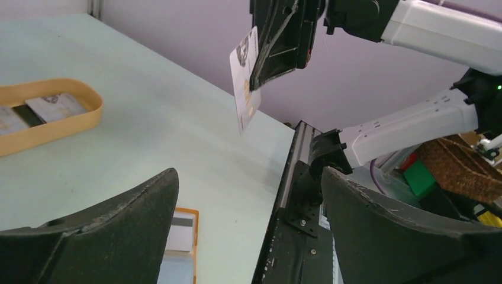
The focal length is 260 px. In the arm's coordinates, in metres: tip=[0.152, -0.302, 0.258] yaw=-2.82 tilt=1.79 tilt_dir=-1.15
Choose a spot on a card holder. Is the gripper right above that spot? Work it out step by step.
Card holder: pixel (34, 136)
Where the gripper would land: below the image
Gap right in the image ≈ -0.243 m
Gap up in the image ≈ 0.180 m
Image right, in the arm's axes = (cos(yaw), sin(yaw)) = (cos(-2.82), sin(-2.82)) = (-0.949, -0.316)
Image up, in the arm's axes = (-sin(yaw), cos(yaw)) = (0.316, -0.949)
Move = gap right × image right + gap up × image up = -0.243 × (-0.949, -0.316) + 0.180 × (0.316, -0.949) = (0.287, -0.094) m
Goal = tip + move = (0.152, -0.302) + (0.287, -0.094) = (0.439, -0.396) m
Length of the move = √(0.287² + (-0.094)²) = 0.302 m
Lined up (within 0.02 m)? 0.302 ≥ 0.02, so no
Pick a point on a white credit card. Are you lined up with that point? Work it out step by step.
White credit card: pixel (244, 53)
Where the gripper would land: below the image
Gap right in the image ≈ -0.019 m
Gap up in the image ≈ 0.099 m
Image right, in the arm's axes = (cos(yaw), sin(yaw)) = (cos(-2.82), sin(-2.82)) = (-0.949, -0.316)
Image up, in the arm's axes = (-sin(yaw), cos(yaw)) = (0.316, -0.949)
Move = gap right × image right + gap up × image up = -0.019 × (-0.949, -0.316) + 0.099 × (0.316, -0.949) = (0.049, -0.088) m
Goal = tip + move = (0.152, -0.302) + (0.049, -0.088) = (0.201, -0.390) m
Length of the move = √(0.049² + (-0.088)²) = 0.101 m
Lined up (within 0.02 m)? 0.101 ≥ 0.02, so no
